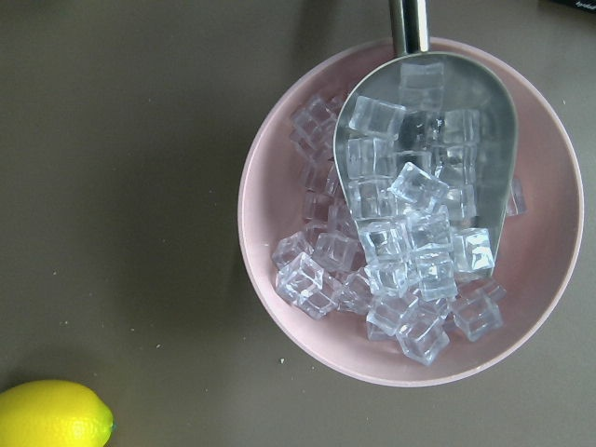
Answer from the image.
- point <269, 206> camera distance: 29.1 centimeters.
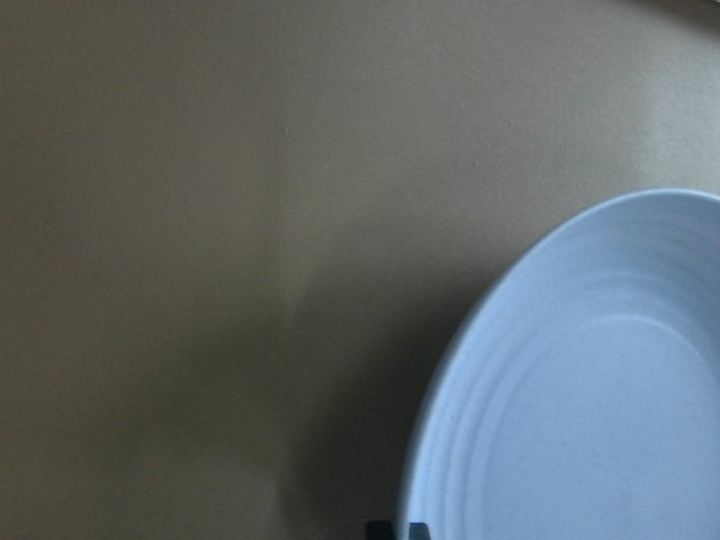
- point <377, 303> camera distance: 19.4 centimeters.
